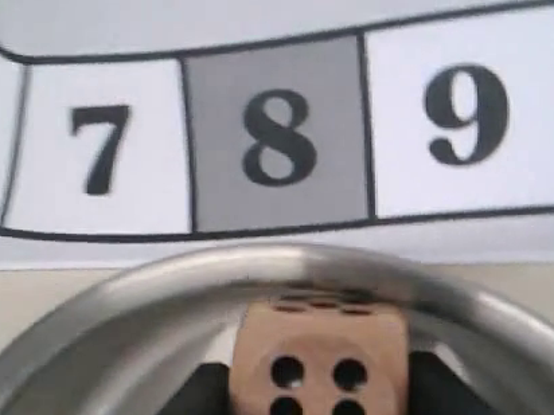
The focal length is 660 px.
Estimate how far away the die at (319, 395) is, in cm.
10.9
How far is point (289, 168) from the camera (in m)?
0.167
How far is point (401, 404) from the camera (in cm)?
10.8
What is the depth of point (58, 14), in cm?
17.5
